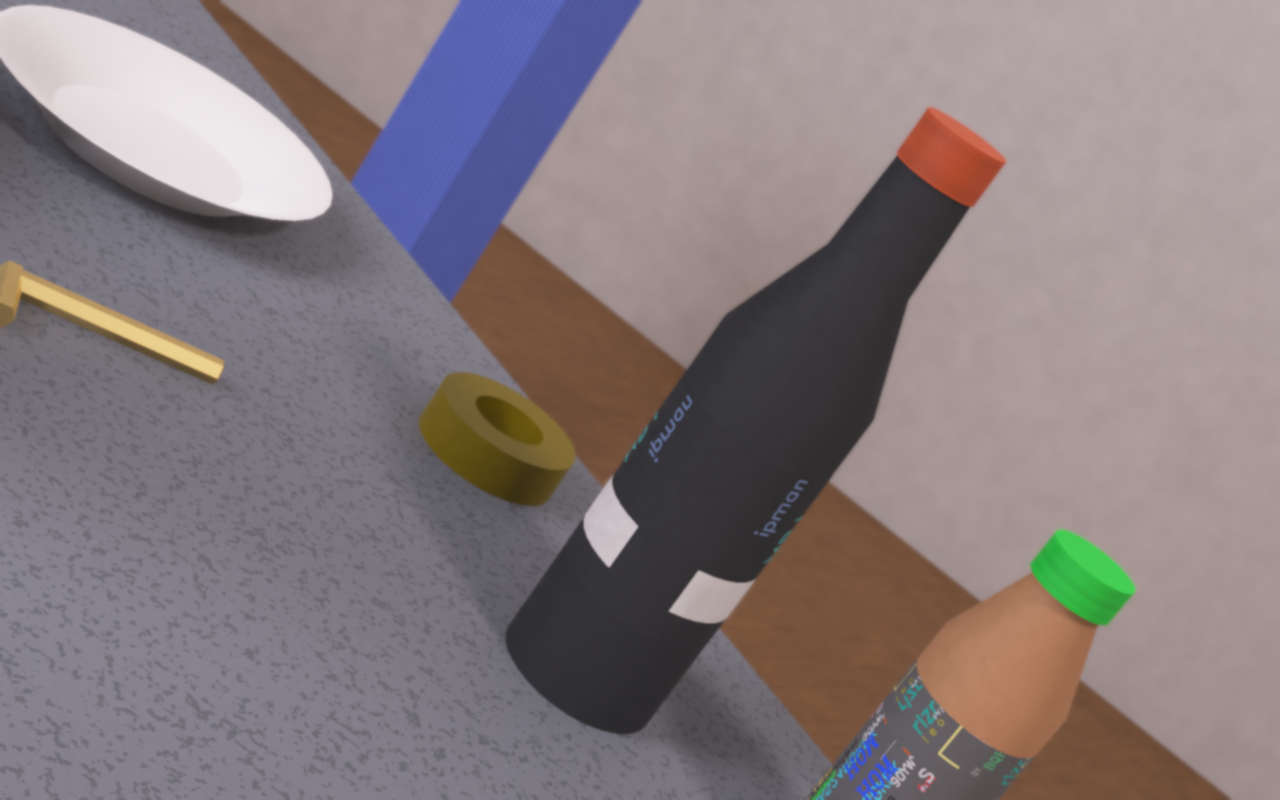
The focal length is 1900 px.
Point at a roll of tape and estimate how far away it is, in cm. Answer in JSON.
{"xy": [496, 439], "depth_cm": 74.7}
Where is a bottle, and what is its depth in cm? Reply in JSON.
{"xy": [742, 447], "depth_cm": 60.4}
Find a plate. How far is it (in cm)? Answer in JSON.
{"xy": [159, 119], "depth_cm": 86.6}
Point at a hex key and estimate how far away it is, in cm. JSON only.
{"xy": [101, 322], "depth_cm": 67.1}
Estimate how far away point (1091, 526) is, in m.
3.556
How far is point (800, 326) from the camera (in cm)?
59.8
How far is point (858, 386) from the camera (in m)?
0.603
